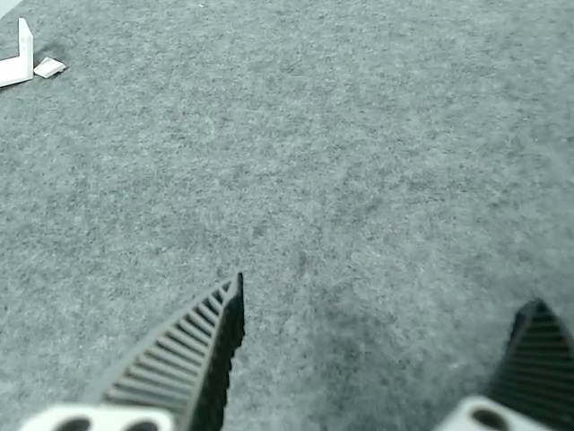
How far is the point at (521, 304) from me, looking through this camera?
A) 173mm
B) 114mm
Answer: A) 173mm
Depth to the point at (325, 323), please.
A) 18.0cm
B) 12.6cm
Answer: A) 18.0cm
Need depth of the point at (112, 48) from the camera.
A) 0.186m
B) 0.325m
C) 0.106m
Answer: B) 0.325m
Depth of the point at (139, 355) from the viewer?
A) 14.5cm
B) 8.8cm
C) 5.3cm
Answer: B) 8.8cm
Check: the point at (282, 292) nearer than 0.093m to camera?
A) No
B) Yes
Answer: A) No
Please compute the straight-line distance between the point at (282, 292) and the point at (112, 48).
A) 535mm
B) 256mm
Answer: B) 256mm
